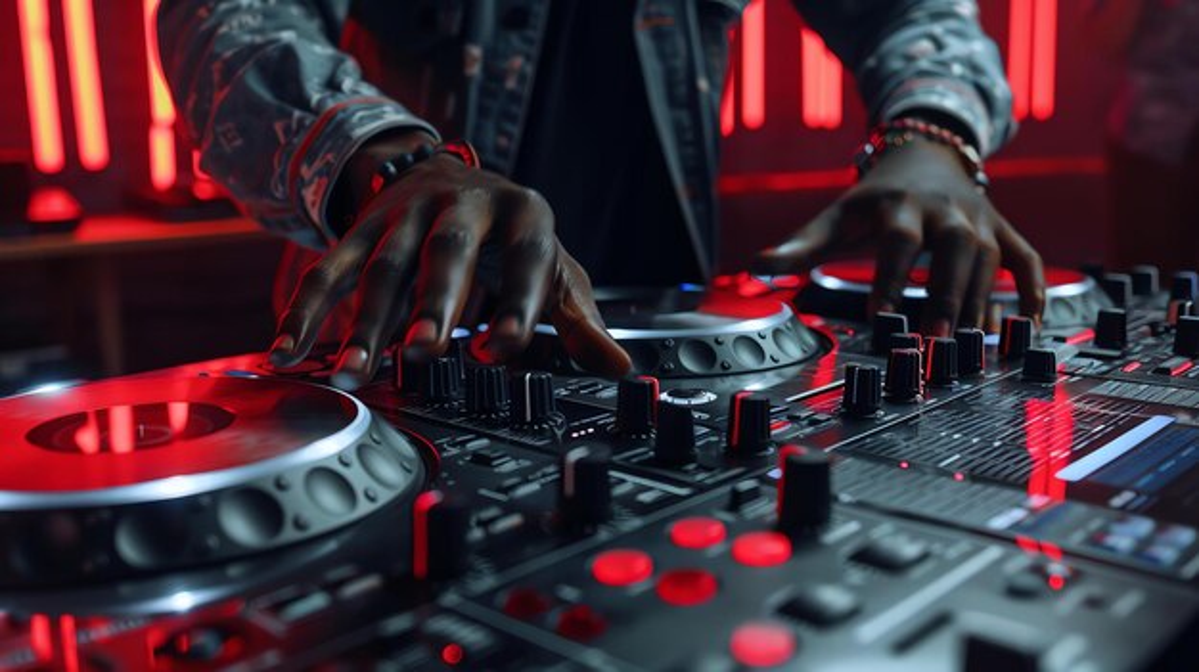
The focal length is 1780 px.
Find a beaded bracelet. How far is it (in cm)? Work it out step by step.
Position in the image: (918, 131)
Endpoints: (866, 140), (981, 157)
Apparent size = √((981 − 866)² + (157 − 140)²) = 116 px
Actual size ≈ 7.0 cm
Depth = focal length × actual size / apparent size = 1780 × 7.0 / 116 = 107.4 cm
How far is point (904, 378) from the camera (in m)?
0.773
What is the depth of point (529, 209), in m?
0.764
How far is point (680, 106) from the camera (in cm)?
124.9
